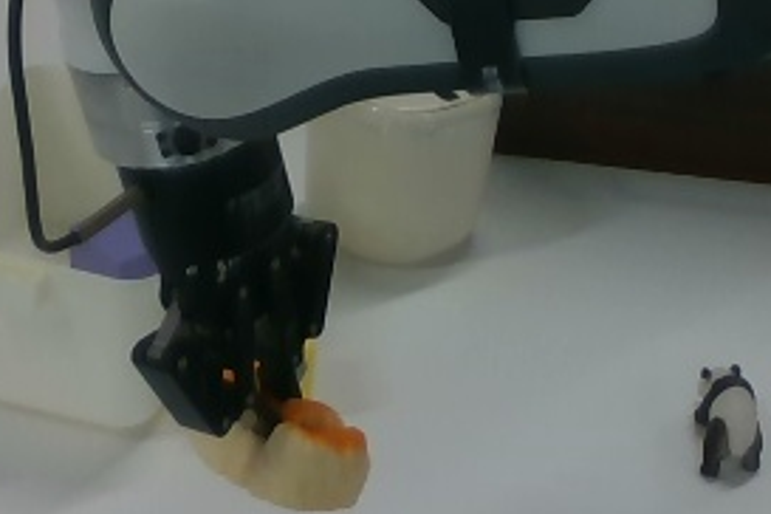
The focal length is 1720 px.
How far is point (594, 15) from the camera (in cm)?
56.3
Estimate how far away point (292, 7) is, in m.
0.580
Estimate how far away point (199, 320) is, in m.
0.793
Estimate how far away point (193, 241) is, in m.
0.768
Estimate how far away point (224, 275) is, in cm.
79.9
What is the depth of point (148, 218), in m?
0.774
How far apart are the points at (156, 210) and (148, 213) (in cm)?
0.6
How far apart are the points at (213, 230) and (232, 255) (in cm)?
1.7
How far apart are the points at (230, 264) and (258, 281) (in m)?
0.023
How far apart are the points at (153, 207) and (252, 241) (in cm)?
4.7
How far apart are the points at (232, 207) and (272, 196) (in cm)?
2.3
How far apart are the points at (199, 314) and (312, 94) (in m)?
0.216
